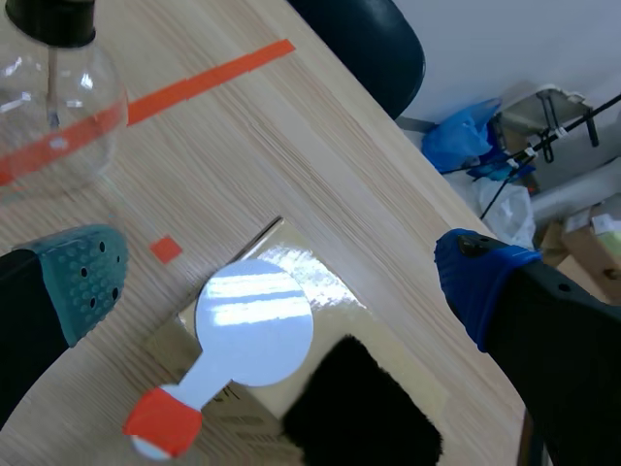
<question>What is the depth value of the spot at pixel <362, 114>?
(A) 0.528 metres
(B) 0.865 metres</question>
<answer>(A)</answer>
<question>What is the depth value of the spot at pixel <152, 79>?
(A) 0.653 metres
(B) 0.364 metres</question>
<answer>(B)</answer>
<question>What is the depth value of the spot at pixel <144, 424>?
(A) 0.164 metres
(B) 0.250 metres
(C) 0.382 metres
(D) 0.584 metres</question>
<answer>(A)</answer>
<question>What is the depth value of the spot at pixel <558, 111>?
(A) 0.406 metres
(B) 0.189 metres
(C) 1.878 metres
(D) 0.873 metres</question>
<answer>(C)</answer>
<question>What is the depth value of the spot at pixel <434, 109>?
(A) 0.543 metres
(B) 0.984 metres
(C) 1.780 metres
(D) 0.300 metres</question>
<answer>(C)</answer>
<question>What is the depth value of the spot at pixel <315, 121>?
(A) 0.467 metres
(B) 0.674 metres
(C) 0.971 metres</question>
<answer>(A)</answer>
